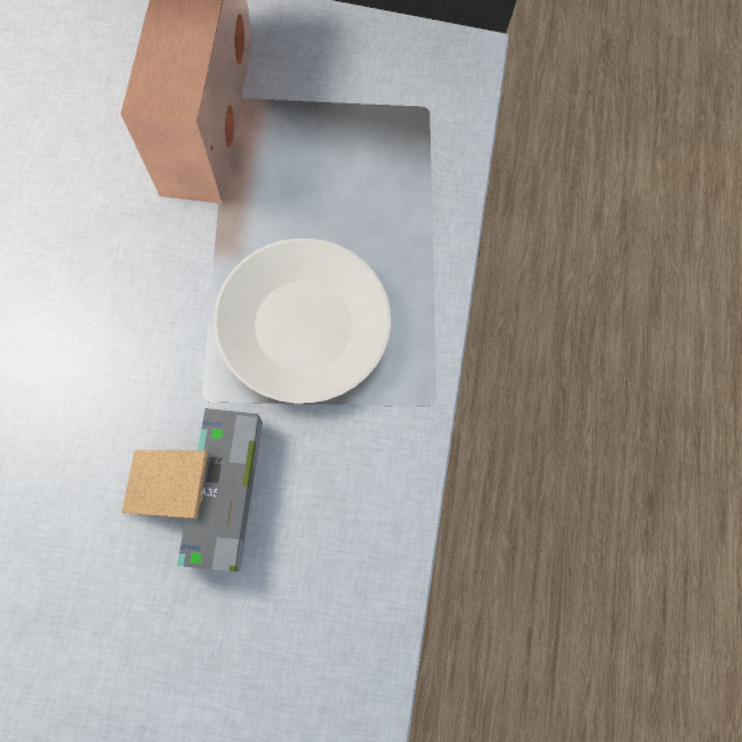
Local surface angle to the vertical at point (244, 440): 90 degrees
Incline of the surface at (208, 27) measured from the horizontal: 1 degree
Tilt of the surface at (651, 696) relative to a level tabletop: 0 degrees
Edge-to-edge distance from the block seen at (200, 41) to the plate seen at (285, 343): 7.7 cm
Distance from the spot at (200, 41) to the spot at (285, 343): 27.7 cm
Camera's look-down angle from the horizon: 73 degrees
